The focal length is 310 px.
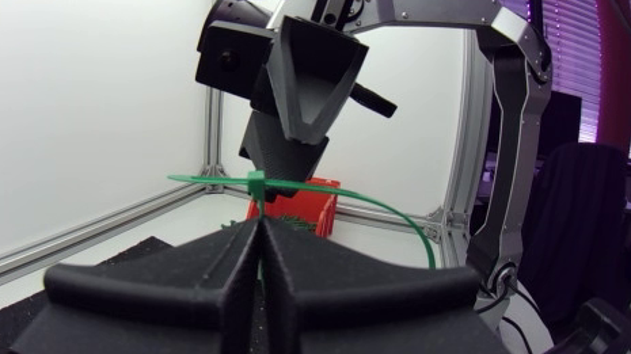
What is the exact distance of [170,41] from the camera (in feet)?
2.18

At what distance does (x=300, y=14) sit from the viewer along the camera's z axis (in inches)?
8.85

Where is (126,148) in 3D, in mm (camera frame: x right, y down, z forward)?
(-431, -58, 610)

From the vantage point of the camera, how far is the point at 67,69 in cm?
41.0

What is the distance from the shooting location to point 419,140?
763 millimetres

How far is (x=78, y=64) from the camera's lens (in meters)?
0.43

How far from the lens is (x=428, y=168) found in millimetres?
774

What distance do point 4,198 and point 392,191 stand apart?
88.4 centimetres

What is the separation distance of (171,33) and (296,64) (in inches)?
27.13

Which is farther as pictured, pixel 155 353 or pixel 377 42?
pixel 377 42

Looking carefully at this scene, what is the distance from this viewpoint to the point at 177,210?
748 millimetres

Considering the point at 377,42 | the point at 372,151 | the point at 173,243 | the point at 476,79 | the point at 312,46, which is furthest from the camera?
the point at 372,151

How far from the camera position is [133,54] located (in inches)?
22.20

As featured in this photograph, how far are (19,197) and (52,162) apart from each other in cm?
10.0

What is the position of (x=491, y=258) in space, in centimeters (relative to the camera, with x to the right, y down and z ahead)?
(22.9, 10.8, 34.0)

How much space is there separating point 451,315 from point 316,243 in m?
0.04

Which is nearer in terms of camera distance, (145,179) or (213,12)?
(213,12)

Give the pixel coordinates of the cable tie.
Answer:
[255, 182]
